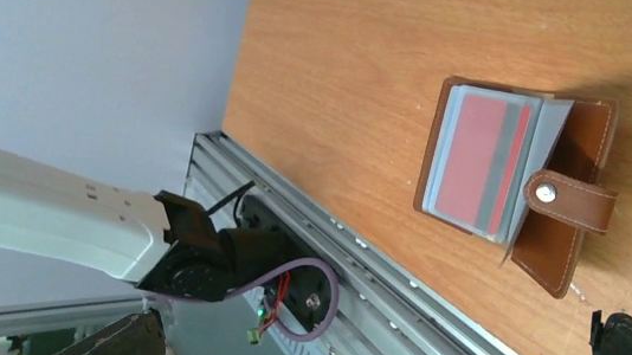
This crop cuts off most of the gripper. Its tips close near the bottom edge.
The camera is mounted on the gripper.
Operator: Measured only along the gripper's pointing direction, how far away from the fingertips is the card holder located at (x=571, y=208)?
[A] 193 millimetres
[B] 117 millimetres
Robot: B
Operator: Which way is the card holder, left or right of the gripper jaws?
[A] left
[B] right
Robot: B
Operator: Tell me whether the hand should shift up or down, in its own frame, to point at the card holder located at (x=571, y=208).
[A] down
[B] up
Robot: A
